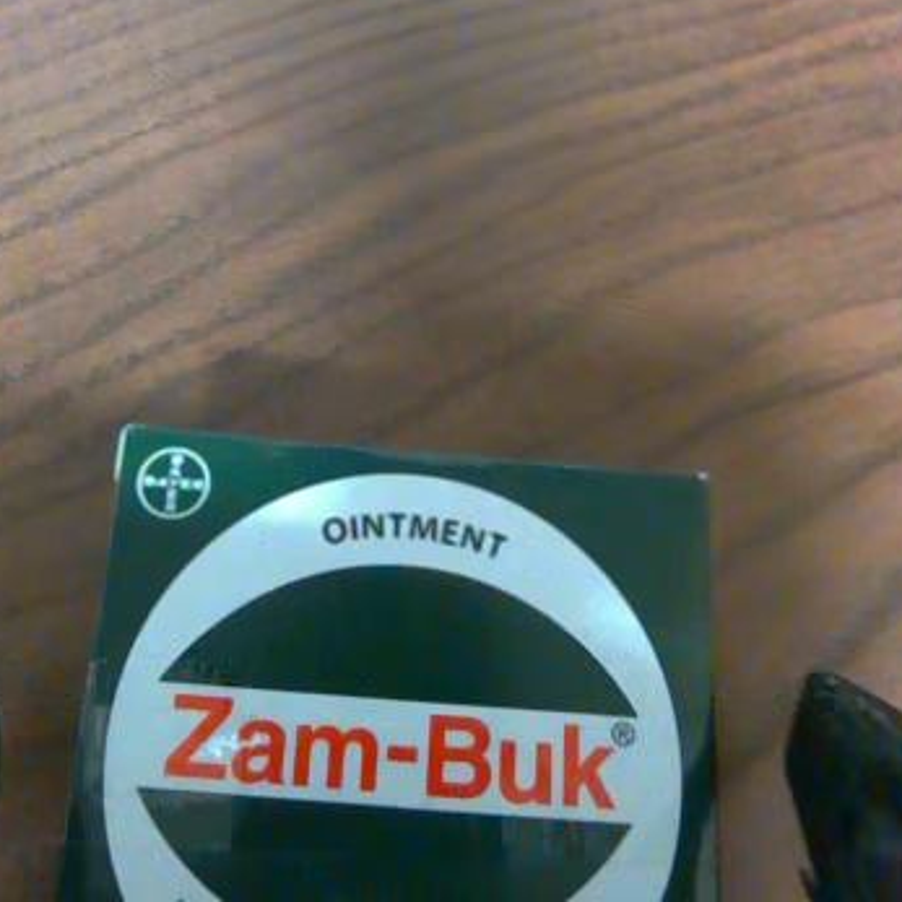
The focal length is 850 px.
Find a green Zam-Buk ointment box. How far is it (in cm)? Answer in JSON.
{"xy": [401, 716], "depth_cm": 8.2}
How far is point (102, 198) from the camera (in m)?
0.126
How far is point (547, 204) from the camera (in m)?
0.128
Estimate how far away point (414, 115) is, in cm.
13.2
